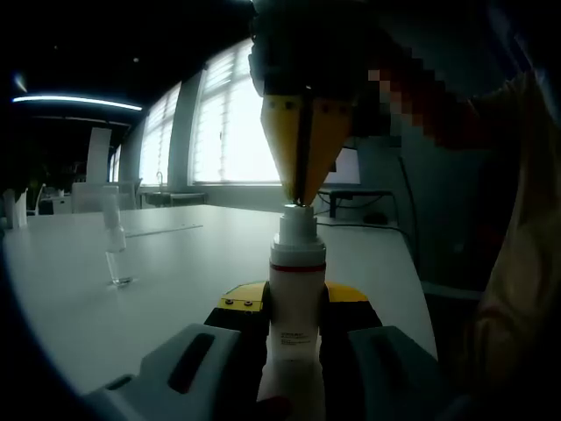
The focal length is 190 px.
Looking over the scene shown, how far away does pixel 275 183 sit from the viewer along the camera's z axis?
1.908 m

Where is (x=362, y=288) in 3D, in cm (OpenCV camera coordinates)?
(10.3, 10.7, 21.2)

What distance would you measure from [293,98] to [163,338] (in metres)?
0.205

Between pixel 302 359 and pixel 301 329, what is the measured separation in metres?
0.031

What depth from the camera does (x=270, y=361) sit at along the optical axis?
99mm

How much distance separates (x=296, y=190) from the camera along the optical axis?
105mm

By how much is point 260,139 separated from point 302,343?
1955mm

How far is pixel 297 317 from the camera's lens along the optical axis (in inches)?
3.42

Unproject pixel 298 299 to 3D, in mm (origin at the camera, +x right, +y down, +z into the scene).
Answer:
(7, 47, 87)

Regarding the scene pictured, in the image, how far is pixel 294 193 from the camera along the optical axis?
0.105 m

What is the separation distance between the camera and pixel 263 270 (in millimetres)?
276

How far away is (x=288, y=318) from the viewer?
0.087 metres

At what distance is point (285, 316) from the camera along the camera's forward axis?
3.45 inches

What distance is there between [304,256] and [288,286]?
18 mm

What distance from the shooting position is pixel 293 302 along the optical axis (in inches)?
3.42

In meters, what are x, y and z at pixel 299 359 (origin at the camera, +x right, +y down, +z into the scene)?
(0.010, 0.098, 0.090)
